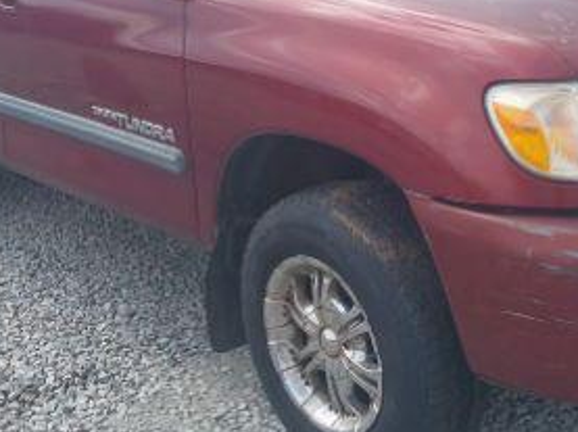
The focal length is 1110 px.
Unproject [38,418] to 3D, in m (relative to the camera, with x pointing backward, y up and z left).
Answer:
(-3.54, -0.62, 0.77)

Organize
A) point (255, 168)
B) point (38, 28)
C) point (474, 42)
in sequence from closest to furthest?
point (474, 42) < point (255, 168) < point (38, 28)

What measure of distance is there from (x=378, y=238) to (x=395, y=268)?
0.09 metres

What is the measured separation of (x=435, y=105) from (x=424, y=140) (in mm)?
82

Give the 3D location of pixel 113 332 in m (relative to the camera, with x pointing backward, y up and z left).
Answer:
(-4.12, -0.42, 0.63)

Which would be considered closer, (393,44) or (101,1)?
(393,44)

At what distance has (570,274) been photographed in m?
2.26

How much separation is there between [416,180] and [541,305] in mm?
397

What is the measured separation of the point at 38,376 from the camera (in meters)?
3.82

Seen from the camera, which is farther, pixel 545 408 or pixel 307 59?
pixel 545 408

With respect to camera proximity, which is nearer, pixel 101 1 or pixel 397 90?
pixel 397 90

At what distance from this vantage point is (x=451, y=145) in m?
2.39

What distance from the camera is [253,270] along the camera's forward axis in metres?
3.07

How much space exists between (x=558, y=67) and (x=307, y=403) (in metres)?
1.26

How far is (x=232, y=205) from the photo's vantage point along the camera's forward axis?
3.23 meters

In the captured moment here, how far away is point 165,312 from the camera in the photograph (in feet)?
14.0

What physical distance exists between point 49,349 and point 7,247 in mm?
1222

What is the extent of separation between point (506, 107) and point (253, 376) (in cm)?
166

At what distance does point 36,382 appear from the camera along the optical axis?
3.77 metres

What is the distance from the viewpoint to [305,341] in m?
3.11

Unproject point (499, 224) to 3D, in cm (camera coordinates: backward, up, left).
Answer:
(-233, -2, -45)

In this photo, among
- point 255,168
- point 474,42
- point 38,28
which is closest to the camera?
point 474,42

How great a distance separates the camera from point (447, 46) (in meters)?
2.44
